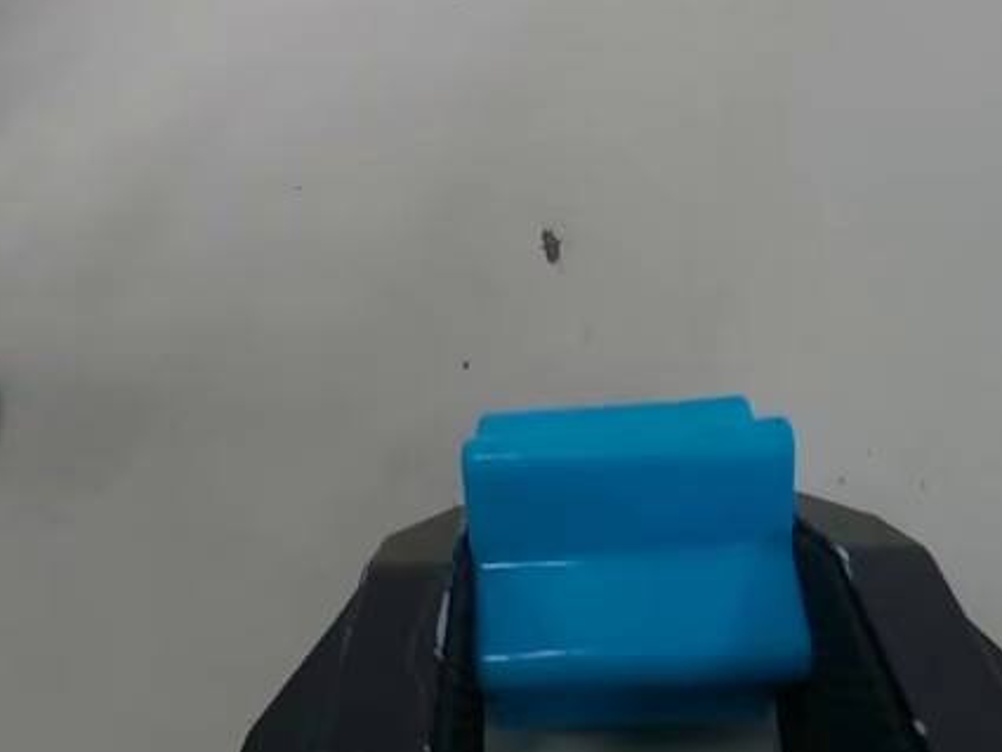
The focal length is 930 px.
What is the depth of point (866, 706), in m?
0.067
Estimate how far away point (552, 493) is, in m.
0.083
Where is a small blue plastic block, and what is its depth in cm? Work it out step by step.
Position in the image: (630, 526)
Opposite edges: (626, 407), (647, 722)
Apparent size = √((647 - 626)² + (722 - 407)²) = 316 px
True size ≈ 2.9 cm
Distance = focal length × true size / apparent size = 930 × 2.9 / 316 = 8.5 cm
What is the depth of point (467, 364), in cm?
13.0
